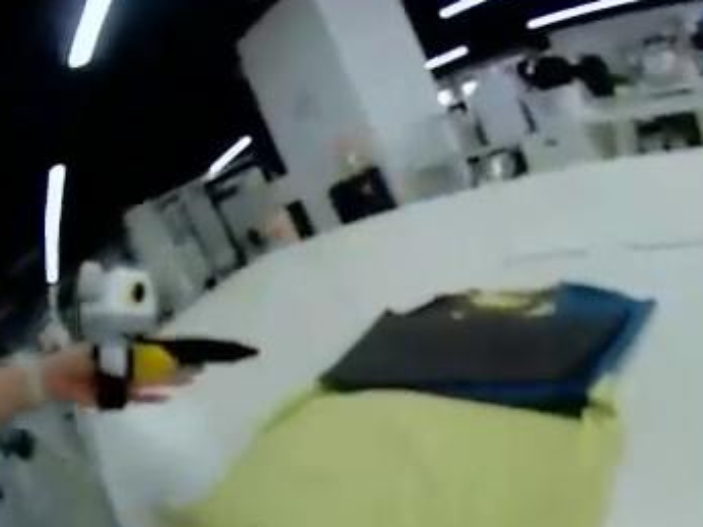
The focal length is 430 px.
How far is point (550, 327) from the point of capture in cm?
35.4

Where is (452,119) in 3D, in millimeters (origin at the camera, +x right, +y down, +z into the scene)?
(617, -971, 2680)

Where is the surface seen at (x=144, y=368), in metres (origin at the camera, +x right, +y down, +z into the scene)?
(-0.181, 0.079, 0.329)

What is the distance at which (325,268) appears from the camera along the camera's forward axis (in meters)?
1.100

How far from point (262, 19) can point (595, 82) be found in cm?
409.1

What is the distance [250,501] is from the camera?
33.3 cm

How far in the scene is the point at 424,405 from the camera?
34.6cm

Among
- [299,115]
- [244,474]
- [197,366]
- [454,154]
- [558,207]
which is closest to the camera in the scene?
[244,474]

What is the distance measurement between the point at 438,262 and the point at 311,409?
0.375 m

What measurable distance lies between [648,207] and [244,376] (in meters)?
0.680

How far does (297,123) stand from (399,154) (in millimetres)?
870

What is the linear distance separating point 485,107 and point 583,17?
482.1 centimetres

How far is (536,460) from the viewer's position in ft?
0.744

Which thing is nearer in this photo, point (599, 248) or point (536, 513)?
point (536, 513)

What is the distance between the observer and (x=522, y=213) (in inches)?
30.87

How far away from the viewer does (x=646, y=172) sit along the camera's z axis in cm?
72.4

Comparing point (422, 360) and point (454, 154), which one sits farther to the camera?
point (454, 154)

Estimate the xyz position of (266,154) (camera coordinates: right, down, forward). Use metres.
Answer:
(-0.761, -0.952, 3.607)

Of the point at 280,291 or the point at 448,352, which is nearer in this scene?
the point at 448,352

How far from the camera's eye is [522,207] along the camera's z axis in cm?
83.2

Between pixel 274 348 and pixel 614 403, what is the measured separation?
55.7 cm

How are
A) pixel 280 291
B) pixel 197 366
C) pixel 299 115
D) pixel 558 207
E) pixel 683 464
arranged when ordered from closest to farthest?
1. pixel 683 464
2. pixel 197 366
3. pixel 558 207
4. pixel 280 291
5. pixel 299 115

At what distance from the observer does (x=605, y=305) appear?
1.131 feet
